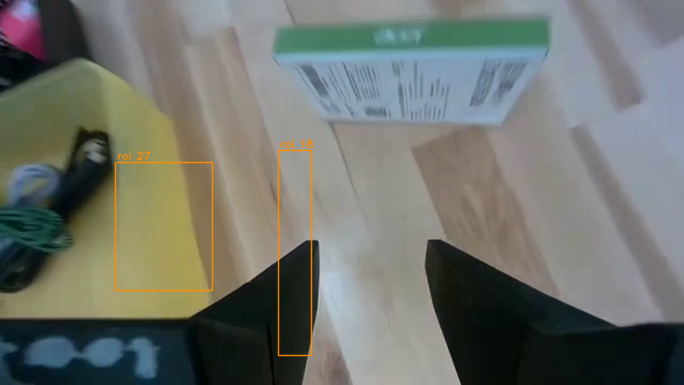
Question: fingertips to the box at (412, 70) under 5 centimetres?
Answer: nope

